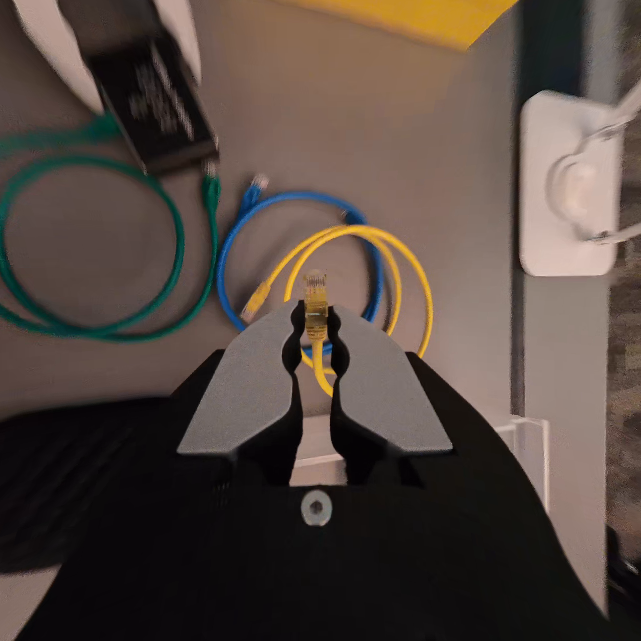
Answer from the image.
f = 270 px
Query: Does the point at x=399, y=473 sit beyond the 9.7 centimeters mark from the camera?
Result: No
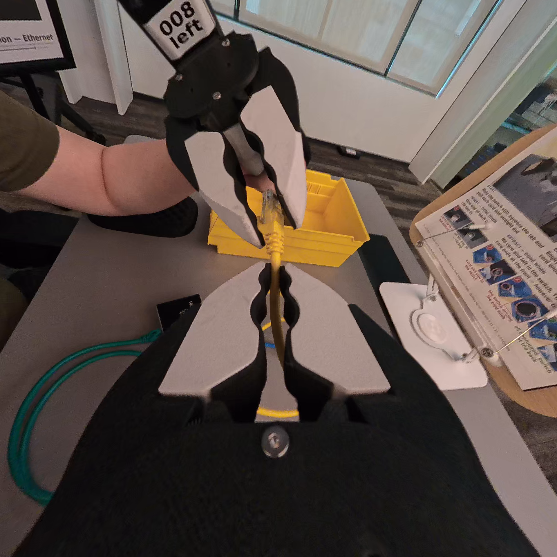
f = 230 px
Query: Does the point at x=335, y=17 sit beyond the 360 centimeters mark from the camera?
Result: No
